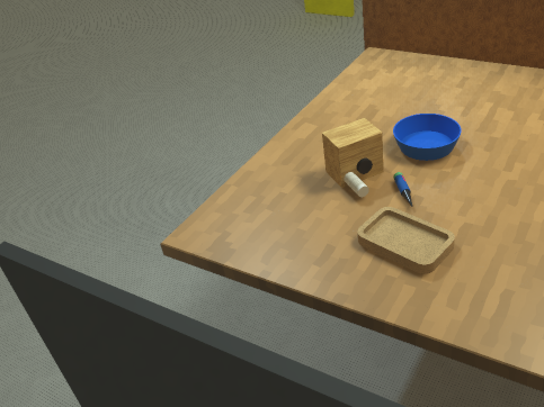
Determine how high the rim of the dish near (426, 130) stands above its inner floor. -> 3.3 centimetres
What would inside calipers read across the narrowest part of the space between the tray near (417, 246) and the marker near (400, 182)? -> 2.9 centimetres
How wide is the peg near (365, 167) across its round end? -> 2.9 centimetres
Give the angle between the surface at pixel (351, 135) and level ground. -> 0 deg
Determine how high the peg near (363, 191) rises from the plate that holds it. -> 5.0 centimetres
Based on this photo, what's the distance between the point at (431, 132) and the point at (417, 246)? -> 34.6 centimetres
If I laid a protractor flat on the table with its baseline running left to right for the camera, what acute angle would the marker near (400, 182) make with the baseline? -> 85 deg
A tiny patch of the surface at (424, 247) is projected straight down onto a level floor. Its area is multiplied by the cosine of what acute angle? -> 0 deg
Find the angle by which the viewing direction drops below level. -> 37 deg
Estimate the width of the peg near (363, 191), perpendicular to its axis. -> 2.2 centimetres
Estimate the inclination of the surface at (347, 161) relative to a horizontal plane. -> 90 deg
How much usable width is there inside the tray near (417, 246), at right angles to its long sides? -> 7.1 centimetres
